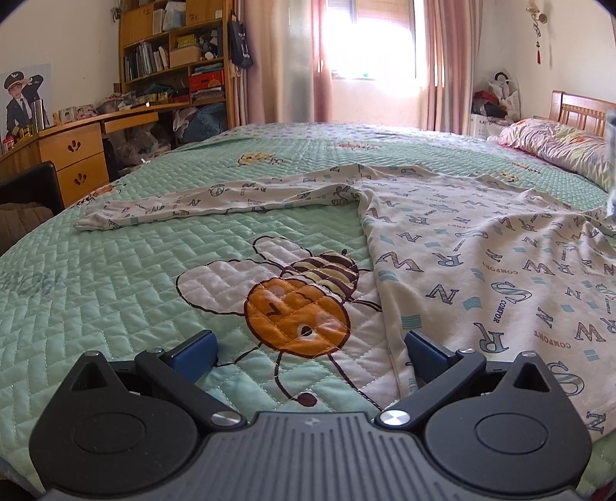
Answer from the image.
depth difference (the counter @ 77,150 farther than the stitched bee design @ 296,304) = 0.69 metres
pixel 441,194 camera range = 0.36 metres
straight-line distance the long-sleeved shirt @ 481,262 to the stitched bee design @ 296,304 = 0.15 metres
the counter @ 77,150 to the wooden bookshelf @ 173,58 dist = 1.29 metres
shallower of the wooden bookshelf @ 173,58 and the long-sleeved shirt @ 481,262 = the long-sleeved shirt
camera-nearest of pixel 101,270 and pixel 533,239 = pixel 101,270
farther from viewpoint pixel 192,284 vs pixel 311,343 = pixel 192,284
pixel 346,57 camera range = 2.23 metres
